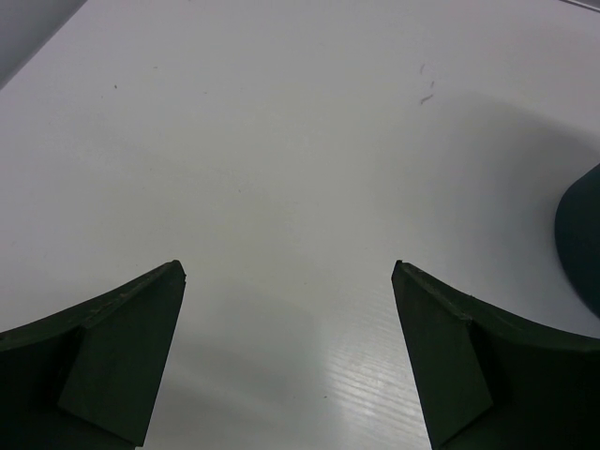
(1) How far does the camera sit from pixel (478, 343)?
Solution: Around 7.9 centimetres.
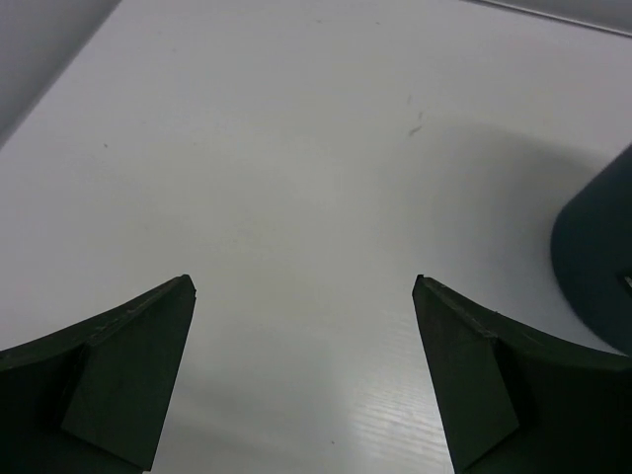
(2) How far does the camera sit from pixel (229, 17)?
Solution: Around 43.2 centimetres.
